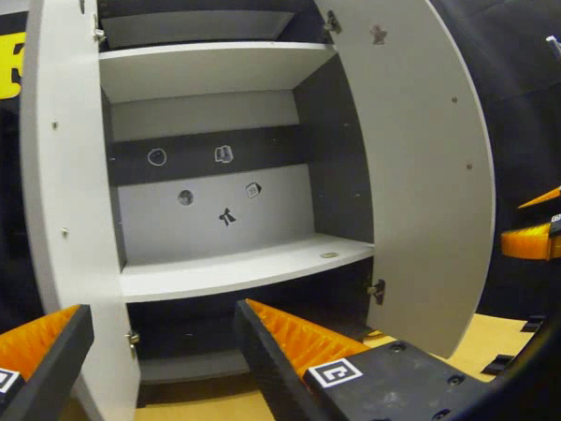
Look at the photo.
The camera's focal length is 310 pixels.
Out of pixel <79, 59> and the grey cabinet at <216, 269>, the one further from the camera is the grey cabinet at <216, 269>.
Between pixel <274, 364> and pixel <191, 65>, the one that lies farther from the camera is pixel <191, 65>.
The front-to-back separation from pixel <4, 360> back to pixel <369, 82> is 42.7 centimeters.
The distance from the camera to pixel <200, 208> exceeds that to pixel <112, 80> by 23.2 centimeters.
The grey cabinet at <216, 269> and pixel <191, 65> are 45.8 centimeters apart.
